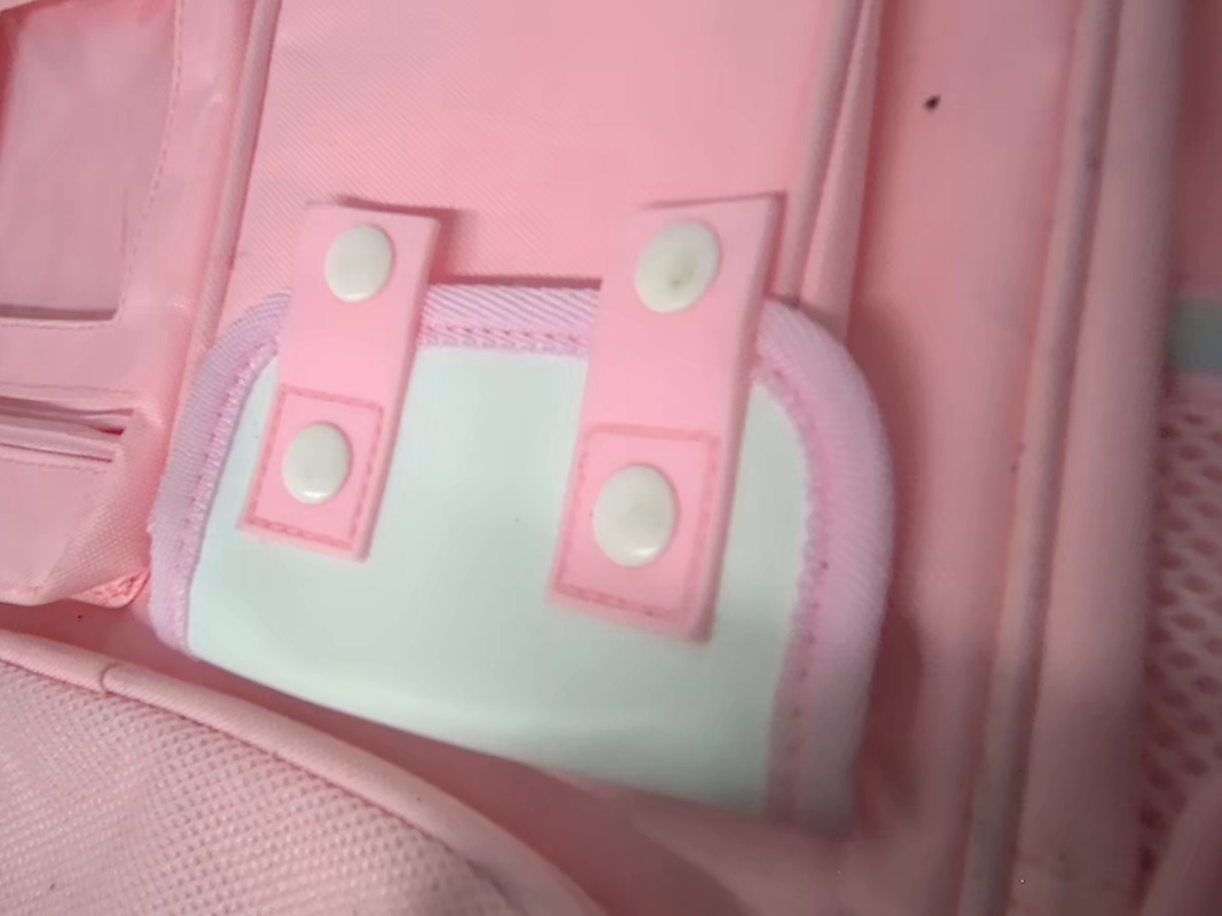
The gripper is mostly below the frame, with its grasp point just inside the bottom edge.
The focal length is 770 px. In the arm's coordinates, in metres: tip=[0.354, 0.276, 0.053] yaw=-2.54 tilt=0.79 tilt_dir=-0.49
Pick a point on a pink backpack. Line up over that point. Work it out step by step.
Pink backpack: pixel (722, 373)
Where the gripper would land: (574, 908)
Error right in the picture: about 0.020 m
Error up in the picture: about 0.061 m
Picture right, in the arm's axes = (cos(yaw), sin(yaw)) = (cos(-2.54), sin(-2.54)) = (-0.824, -0.566)
Picture up, in the arm's axes = (-sin(yaw), cos(yaw)) = (0.566, -0.824)
Move = error right * picture right + error up * picture up = 0.020 * (-0.824, -0.566) + 0.061 * (0.566, -0.824) = (0.018, -0.062) m
New position = tip + move = (0.354, 0.276) + (0.018, -0.062) = (0.372, 0.214) m
Distance to move = sqrt(0.018^2 + (-0.062)^2) = 0.065 m
Lined up to begin with (within 0.02 m)? 0.065 >= 0.02, so no
